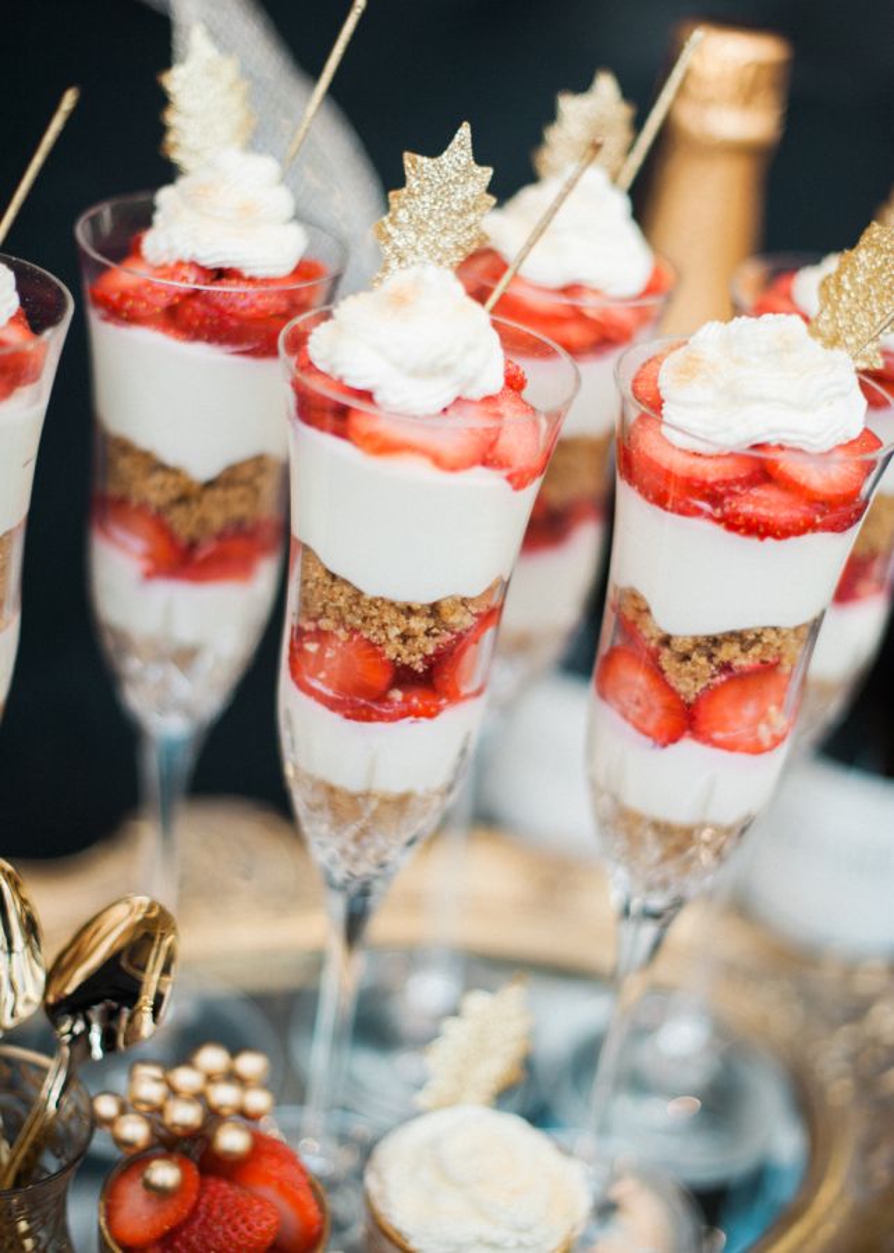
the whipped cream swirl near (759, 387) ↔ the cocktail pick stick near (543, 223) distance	59 mm
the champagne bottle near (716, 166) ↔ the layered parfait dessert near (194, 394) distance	232 mm
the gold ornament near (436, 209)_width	22 mm
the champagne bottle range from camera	733 mm
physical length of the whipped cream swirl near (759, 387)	44 mm
